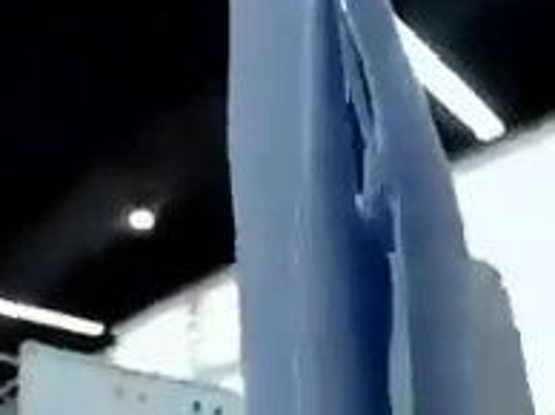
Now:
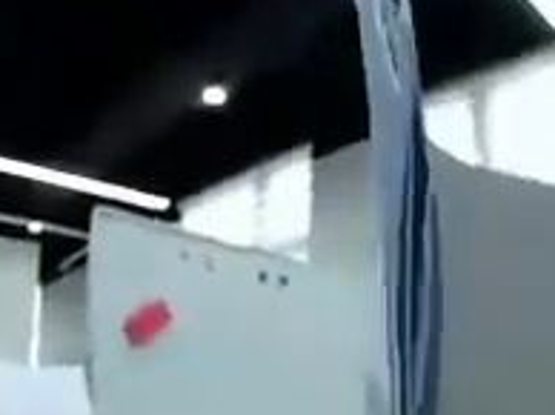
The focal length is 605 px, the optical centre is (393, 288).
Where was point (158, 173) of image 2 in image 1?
[90, 298]
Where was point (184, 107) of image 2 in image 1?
[112, 231]
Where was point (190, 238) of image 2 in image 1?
[121, 372]
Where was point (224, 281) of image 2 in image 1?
[158, 413]
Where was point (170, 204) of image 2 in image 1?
[104, 330]
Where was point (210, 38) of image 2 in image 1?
[134, 154]
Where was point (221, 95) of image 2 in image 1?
[148, 219]
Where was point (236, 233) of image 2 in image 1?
[169, 358]
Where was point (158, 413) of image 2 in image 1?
out of view
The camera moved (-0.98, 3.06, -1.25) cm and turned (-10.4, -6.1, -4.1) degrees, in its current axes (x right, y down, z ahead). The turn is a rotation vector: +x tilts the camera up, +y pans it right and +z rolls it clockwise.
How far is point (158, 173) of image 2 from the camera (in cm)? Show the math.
In image 1: (90, 298)
Lens distortion: too large to triangulate
Depth by eye: about 429.8 cm
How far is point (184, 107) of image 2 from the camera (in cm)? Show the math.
In image 1: (112, 231)
Lens distortion: too large to triangulate
Depth by eye: about 347.2 cm
